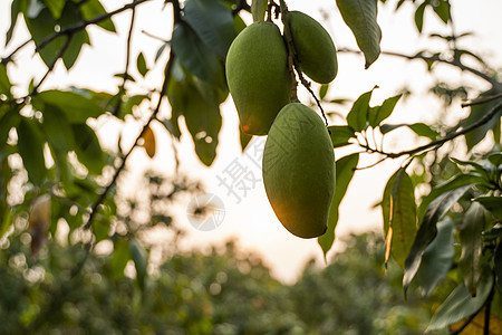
(1) Determine whether the yellow leaf seen at x=39, y=222 is narrower than 0.07 m. Format: JSON
Solution: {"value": true}
(2) Estimate the physical length of the green mango seen at x=299, y=170 from the picture. In m, please. Format: JSON
Solution: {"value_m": 0.113}
(3) From where the camera stands, is the small leaf on branch seen at x=430, y=230 or the green mango seen at x=299, y=170 closer? Format: JSON
Solution: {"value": "green mango"}
(4) How wide does the hand have to open to take the green mango seen at x=299, y=170, in m? Format: JSON
Solution: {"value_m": 0.060}
(5) Between the yellow leaf seen at x=39, y=222 and the thin twig seen at x=127, y=61, which is nearer the lens? Format: JSON
Solution: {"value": "thin twig"}
(6) How wide do my fingers need to spread to hold the thin twig seen at x=127, y=61, in m? Format: JSON
Solution: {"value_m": 0.005}
